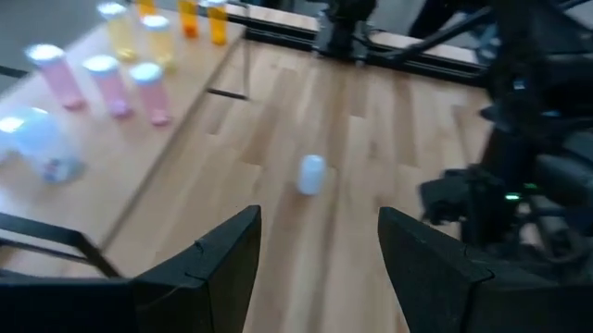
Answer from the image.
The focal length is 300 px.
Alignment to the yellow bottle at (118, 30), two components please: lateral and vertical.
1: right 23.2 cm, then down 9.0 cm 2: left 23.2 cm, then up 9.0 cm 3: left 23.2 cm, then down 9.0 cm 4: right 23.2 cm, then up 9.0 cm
2

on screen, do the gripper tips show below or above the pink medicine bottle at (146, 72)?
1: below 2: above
1

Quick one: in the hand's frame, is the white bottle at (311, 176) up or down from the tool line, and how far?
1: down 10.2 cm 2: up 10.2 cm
1

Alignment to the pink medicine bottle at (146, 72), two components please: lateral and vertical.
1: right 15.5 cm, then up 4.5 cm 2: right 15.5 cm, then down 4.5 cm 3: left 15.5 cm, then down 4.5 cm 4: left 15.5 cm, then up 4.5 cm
4

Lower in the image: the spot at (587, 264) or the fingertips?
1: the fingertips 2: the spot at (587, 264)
2

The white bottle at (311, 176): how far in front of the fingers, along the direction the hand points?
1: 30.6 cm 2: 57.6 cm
1

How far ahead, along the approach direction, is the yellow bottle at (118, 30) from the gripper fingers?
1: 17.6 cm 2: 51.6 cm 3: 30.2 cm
3

